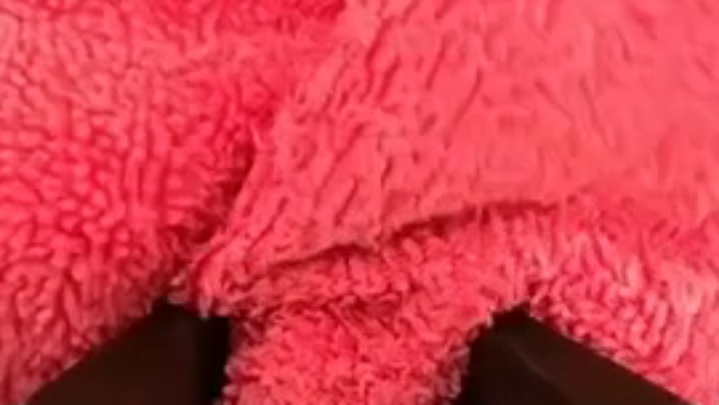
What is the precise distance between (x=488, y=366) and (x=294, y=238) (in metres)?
0.024

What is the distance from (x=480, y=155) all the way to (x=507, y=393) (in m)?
0.024

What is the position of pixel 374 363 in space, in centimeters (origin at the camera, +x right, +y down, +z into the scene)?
(0.1, 1.7, 9.2)

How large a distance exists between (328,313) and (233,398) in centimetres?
1.4

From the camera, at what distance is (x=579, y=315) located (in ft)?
0.314

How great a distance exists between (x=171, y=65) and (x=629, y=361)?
0.059m

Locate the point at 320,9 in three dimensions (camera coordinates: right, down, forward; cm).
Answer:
(-0.5, -2.2, 9.7)

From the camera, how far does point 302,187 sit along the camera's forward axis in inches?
3.44

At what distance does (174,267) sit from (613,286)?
47 mm

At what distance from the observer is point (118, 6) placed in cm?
9.1

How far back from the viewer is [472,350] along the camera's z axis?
0.314ft

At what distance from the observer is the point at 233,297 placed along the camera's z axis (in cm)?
8.9

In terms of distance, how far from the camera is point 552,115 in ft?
0.303

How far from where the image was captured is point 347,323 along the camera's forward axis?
0.092 m

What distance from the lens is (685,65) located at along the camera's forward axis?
0.098 meters

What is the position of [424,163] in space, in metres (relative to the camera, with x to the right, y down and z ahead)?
(0.006, -0.004, 0.089)

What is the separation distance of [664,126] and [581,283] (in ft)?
0.063

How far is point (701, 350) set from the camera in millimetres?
101
